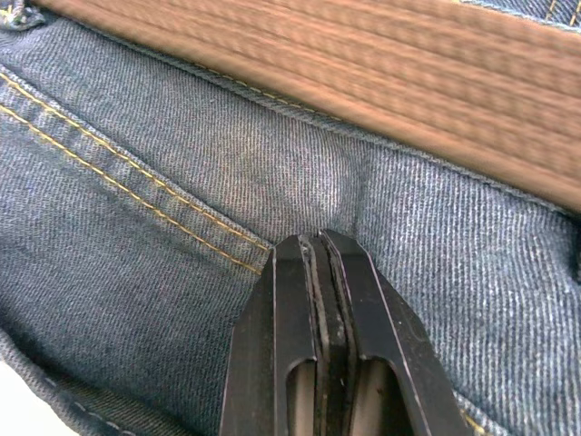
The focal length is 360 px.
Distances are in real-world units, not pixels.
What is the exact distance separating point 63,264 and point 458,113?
0.369ft

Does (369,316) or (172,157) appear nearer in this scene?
(369,316)

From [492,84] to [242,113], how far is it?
0.065 m

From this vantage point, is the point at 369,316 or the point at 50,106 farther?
the point at 50,106

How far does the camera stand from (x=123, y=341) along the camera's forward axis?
9.3 centimetres

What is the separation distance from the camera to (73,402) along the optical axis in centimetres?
8.5

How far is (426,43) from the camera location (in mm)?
83

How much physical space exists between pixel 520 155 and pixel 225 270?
7.9 cm

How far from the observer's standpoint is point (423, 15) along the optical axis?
82 mm

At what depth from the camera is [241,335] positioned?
6.2 centimetres

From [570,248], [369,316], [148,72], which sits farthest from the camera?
[148,72]

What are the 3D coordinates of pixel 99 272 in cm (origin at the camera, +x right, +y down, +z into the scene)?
(-5.3, 1.7, 9.9)

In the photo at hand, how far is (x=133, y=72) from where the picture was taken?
11.2 cm

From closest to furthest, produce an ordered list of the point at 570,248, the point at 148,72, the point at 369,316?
the point at 369,316, the point at 570,248, the point at 148,72

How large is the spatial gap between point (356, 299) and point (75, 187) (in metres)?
0.087

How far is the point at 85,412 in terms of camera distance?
8.4 centimetres

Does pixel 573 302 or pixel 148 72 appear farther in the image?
pixel 148 72

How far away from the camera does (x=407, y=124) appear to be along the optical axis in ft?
0.291

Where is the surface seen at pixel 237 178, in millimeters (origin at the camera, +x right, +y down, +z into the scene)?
(-15, -10, 102)

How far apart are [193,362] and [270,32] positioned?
8.9cm

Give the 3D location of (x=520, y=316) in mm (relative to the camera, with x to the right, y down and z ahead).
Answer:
(50, 22, 76)

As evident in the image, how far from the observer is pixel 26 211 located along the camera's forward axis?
10.1 cm

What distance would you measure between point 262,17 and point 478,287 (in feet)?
0.278
